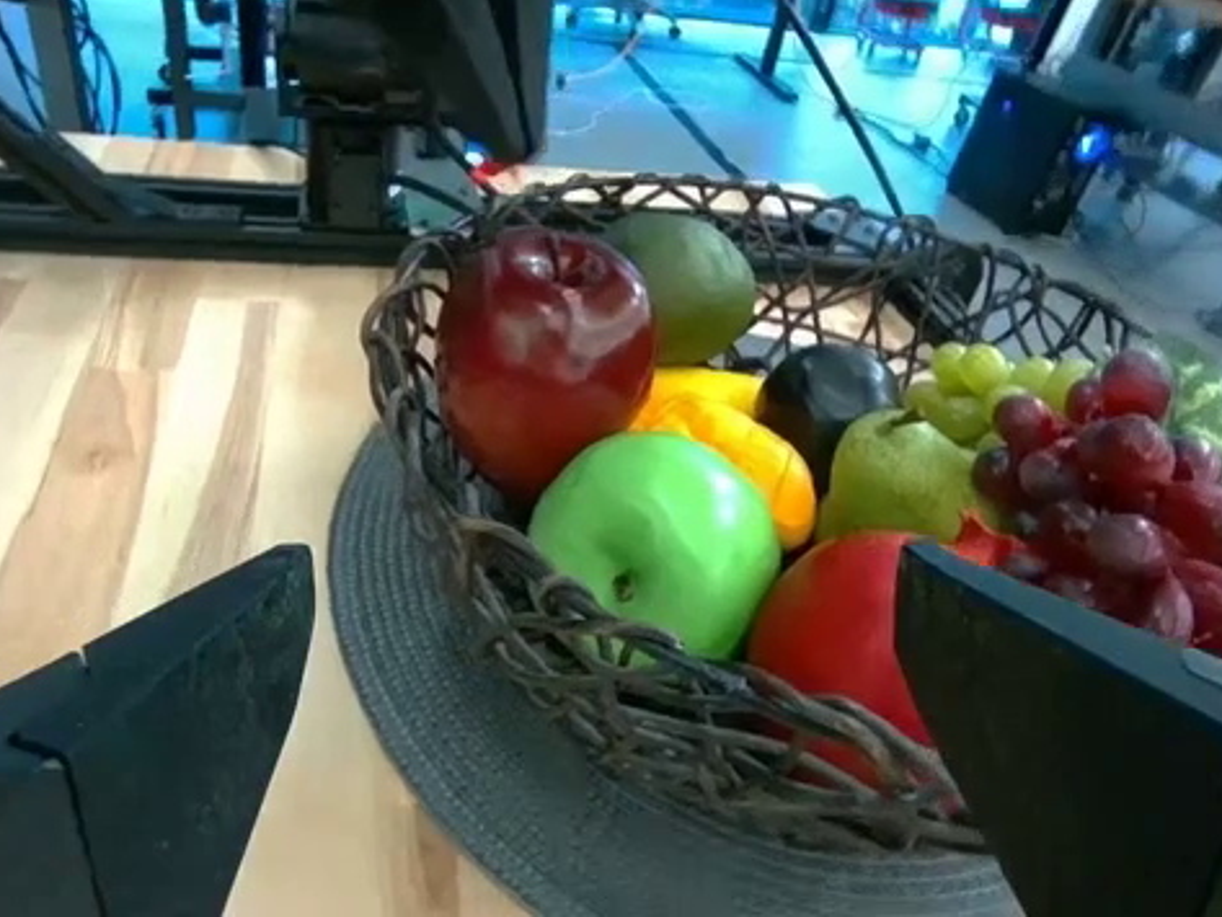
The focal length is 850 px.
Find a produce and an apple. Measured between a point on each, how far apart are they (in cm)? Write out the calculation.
Produce: at (685, 257), depth ≈ 35.0 cm
Apple: at (652, 528), depth ≈ 25.0 cm
Difference across the image ≈ 10.6 cm
Depth difference = 35.0 - 25.0 = 10.0 cm
Distance = sqrt(difference across the image^2 + depth difference^2) = sqrt(10.6^2 + 10.0^2) = 14.6 cm
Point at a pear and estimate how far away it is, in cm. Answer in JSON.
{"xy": [902, 492], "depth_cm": 26.3}
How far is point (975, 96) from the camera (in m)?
3.547
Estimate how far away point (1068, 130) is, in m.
2.762
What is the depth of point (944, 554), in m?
0.099
